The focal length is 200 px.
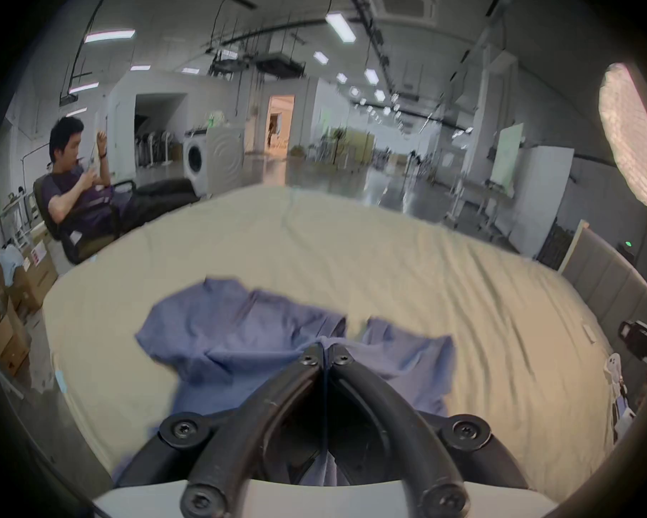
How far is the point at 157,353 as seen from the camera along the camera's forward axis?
0.199 meters

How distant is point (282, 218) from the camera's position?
26.04 inches

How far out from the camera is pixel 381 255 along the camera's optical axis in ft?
1.763

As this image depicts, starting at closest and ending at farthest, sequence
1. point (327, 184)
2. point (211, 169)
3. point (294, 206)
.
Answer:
point (294, 206)
point (211, 169)
point (327, 184)

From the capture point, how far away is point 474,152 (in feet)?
12.958

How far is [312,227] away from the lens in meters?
0.630

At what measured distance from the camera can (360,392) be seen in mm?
65

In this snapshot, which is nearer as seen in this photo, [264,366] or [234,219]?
[264,366]

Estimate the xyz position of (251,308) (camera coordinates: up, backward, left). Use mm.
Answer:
(-80, -313, 118)

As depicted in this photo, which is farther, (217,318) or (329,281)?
(329,281)

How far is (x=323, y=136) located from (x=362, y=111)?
169.1cm

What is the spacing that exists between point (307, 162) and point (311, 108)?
2.029 m

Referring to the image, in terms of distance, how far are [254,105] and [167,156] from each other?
3430 millimetres

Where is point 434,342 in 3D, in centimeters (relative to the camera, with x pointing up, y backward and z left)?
(-14.3, -29.6, -18.9)

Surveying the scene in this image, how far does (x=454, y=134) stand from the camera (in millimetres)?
4936

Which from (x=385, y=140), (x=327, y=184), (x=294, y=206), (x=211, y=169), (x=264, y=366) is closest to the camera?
(x=264, y=366)

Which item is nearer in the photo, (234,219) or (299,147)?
(234,219)

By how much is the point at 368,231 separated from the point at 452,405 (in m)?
0.551

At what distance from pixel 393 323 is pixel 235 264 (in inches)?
13.57

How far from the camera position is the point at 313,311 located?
322 millimetres

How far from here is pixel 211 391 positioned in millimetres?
187

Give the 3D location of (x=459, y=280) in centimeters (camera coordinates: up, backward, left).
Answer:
(-6.1, -48.4, -37.8)

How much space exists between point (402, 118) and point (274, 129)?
4.470 meters
